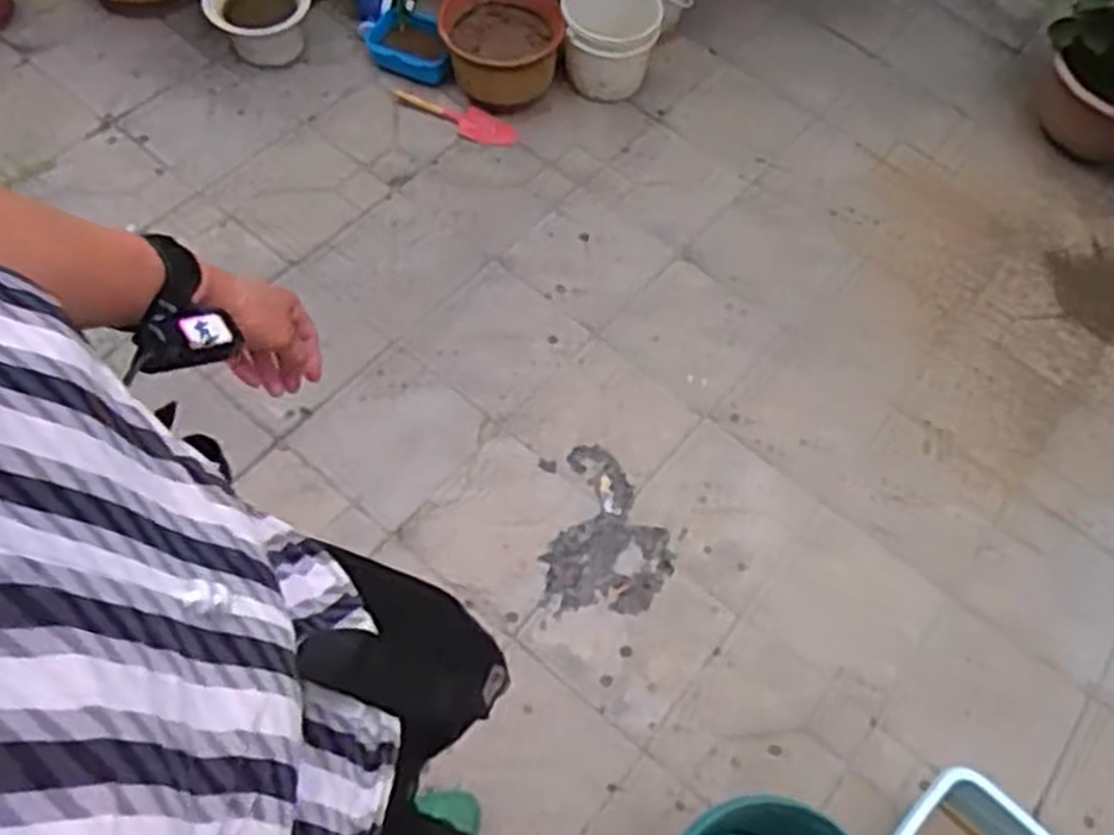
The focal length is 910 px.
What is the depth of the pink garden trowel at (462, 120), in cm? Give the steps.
Opposite edges: (399, 88), (511, 144)
Actual size ≈ 25.2 cm
Size in pixels = √((511 - 399)² + (144 - 88)²) = 125 px
Depth = focal length × actual size / size in pixels = 910 × 25.2 / 125 = 183.5 cm
